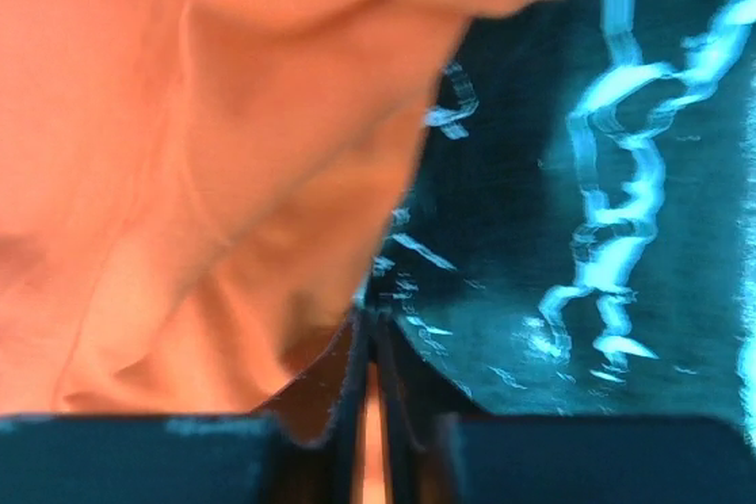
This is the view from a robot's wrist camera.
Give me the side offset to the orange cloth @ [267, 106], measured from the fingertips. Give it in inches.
1.0 inches left.
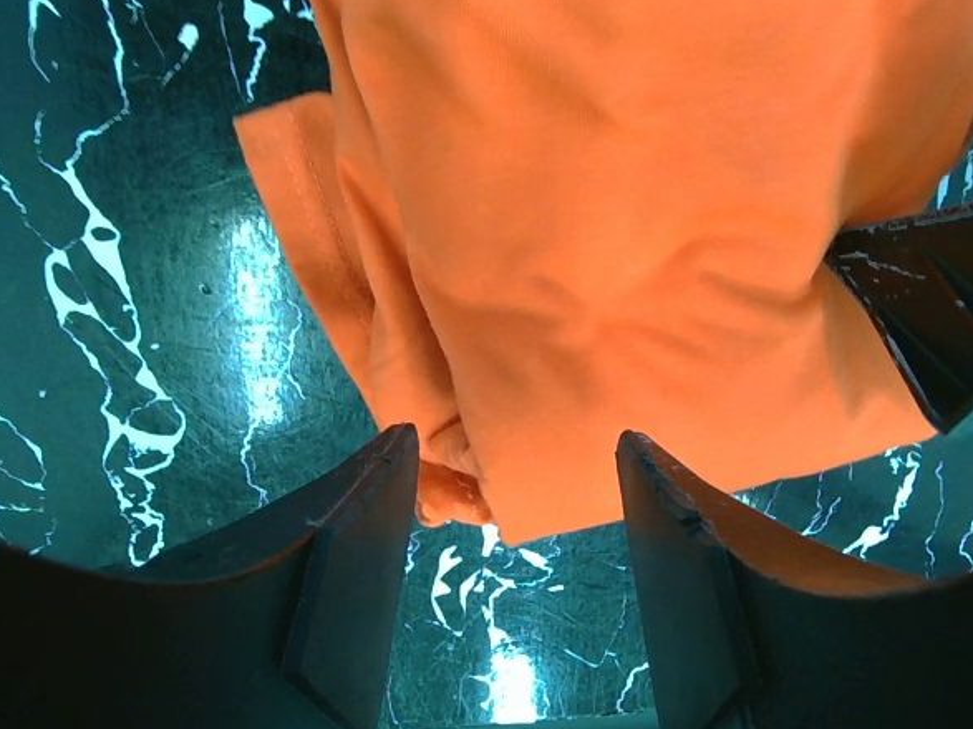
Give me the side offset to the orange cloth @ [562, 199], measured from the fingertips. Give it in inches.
0.4 inches right.
